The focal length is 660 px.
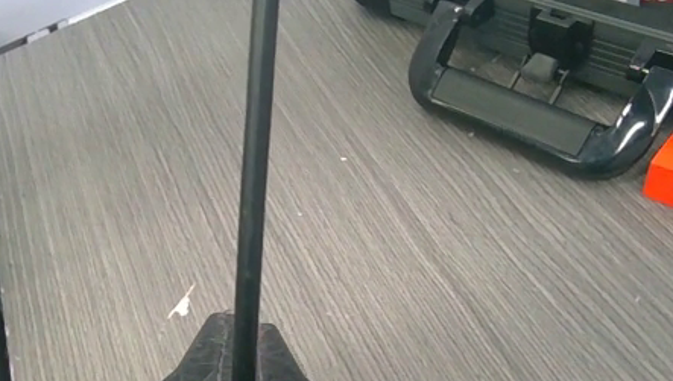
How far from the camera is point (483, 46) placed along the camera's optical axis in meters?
0.424

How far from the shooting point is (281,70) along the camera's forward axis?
45.6 cm

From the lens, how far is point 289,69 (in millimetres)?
457

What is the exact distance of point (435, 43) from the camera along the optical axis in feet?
1.292

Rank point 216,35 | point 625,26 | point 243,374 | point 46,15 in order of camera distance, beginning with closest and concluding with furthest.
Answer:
point 243,374
point 625,26
point 216,35
point 46,15

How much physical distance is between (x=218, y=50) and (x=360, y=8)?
10.6 centimetres

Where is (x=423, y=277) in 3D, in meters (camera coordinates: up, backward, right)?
(-0.043, -0.331, 0.042)

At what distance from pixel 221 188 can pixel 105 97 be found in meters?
0.142

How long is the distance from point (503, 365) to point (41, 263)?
10.40 inches

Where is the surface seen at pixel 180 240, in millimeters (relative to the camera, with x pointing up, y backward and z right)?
(-29, -370, -90)

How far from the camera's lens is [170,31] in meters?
0.510

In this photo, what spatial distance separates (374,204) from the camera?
366 mm

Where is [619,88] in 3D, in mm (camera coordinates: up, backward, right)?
(52, -372, 147)

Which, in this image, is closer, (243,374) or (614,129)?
(243,374)

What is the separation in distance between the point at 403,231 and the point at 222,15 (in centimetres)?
25.4

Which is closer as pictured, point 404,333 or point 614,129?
point 404,333

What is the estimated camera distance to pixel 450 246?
0.340 metres

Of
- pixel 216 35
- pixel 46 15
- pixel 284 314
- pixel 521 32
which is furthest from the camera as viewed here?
pixel 46 15

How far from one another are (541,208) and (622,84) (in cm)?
8.1

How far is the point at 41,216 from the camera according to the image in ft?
1.312

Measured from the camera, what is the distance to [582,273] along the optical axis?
0.319 meters

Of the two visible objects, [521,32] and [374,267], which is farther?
[521,32]

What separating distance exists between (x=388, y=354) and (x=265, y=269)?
3.36 inches
